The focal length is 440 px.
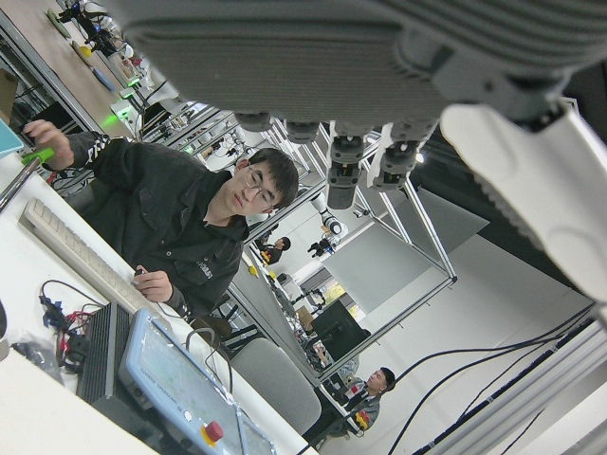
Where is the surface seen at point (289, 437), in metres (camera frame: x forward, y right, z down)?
(1.455, -0.051, 0.704)

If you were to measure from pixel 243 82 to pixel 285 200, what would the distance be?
51.26 inches

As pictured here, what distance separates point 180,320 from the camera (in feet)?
4.134

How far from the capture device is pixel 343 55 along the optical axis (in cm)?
8.1

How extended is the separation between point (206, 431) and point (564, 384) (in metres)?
0.600

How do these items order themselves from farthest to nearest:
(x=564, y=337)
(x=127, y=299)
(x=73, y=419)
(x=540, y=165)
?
(x=127, y=299), (x=564, y=337), (x=73, y=419), (x=540, y=165)

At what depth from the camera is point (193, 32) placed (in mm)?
78

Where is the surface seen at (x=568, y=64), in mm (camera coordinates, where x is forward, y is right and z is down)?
(67, 41, -25)

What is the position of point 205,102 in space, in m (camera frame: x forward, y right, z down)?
(0.101, -0.023, -0.028)

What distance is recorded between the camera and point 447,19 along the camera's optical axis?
2.59 inches

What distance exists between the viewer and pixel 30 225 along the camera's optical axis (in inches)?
32.17

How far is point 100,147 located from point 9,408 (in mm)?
1016

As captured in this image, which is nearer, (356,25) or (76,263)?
(356,25)

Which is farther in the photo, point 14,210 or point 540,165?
point 14,210

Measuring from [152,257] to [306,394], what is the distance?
741 millimetres

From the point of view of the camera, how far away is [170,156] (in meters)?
1.375

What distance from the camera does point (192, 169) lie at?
1.396 m

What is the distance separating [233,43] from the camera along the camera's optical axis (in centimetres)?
7.9

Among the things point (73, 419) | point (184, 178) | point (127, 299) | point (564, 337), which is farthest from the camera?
point (184, 178)

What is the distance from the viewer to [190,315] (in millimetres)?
1395

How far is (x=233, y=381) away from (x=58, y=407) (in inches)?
35.61

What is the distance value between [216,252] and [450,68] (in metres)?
1.385
